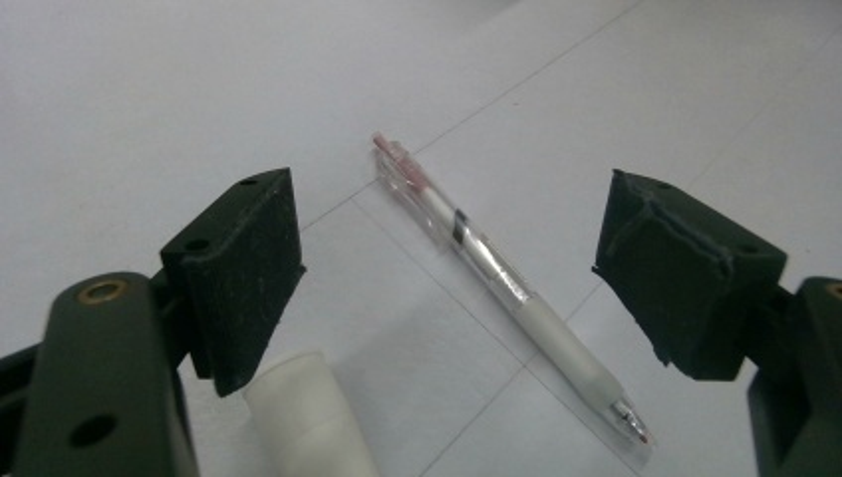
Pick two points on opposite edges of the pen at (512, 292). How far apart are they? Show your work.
Actual span ≈ 14.7 cm
Edges: (374, 141), (648, 442)
Apparent span = √((648 − 374)² + (442 − 141)²) = 407 px
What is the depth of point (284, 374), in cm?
11.5
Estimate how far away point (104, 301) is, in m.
0.069
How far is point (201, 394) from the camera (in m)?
0.131
